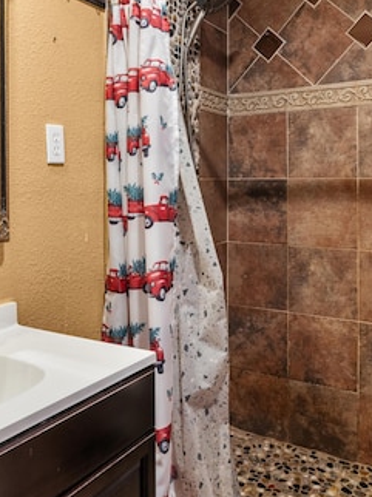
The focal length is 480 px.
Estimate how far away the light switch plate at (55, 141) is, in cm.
148.1
